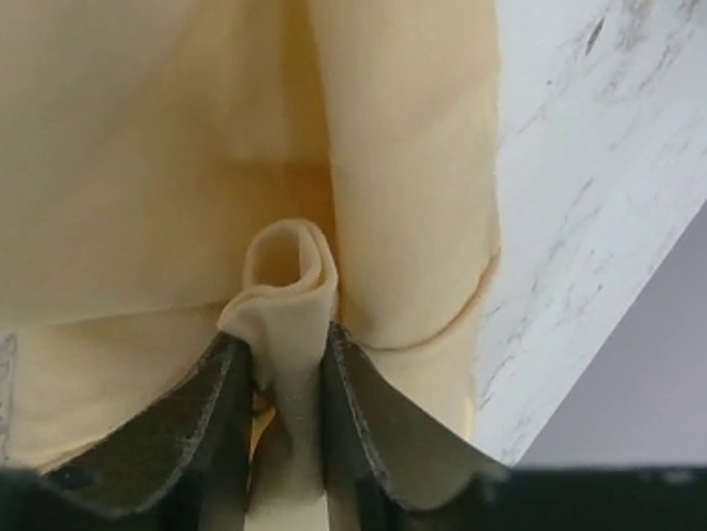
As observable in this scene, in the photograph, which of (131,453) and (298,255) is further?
(298,255)

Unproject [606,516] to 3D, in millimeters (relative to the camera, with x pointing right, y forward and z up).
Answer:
(11, 35, -11)

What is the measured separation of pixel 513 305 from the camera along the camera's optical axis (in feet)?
1.205

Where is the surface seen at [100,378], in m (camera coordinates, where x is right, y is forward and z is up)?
(-0.055, 0.154, -0.024)

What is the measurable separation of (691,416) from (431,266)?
49.6cm

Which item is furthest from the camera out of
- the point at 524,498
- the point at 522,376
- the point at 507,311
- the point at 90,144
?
the point at 522,376

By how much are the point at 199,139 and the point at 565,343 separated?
0.371 m

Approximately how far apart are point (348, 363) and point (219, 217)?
5.2cm

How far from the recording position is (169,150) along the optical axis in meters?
0.140

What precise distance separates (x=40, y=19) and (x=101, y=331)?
0.218ft

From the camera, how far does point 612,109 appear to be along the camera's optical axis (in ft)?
1.030

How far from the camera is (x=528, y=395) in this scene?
19.00 inches

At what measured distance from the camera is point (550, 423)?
0.636 m

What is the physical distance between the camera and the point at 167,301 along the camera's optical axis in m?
0.152

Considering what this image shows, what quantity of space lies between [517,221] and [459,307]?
6.14 inches

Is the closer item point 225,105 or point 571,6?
point 225,105

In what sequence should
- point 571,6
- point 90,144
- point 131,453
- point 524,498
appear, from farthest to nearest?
point 571,6 → point 90,144 → point 131,453 → point 524,498

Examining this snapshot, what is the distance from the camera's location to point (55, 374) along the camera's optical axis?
0.507 feet

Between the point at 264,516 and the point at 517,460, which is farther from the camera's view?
the point at 517,460

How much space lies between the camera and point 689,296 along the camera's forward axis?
0.578 m

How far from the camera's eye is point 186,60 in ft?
0.437

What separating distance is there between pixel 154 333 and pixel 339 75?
0.067 meters

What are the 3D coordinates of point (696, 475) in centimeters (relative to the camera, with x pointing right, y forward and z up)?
(1.6, 3.6, -1.0)
